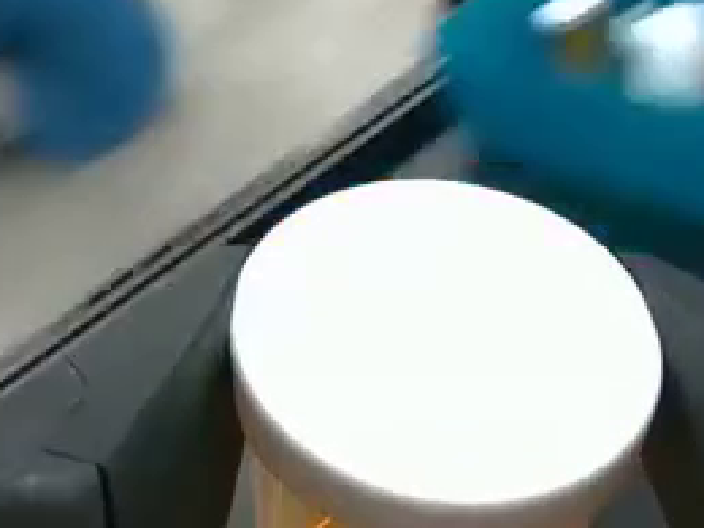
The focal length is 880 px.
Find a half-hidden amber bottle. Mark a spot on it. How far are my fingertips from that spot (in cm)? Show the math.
Where the fingertips would meet: at (438, 289), depth ≈ 11.0 cm
Half-hidden amber bottle: at (442, 388), depth ≈ 8.1 cm
Forward = object depth − fingertip depth = 8.1 − 11.0 = -2.9 cm
Right of the fingertips ≈ -0.2 cm
Down from the fingertips ≈ 0.4 cm
Straight-line distance = √(forward² + right² + down²) = √((-2.9)² + (-0.2)² + 0.4²) = 2.9 cm
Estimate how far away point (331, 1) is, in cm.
269.5
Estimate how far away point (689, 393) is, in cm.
8.6
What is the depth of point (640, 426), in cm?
8.1
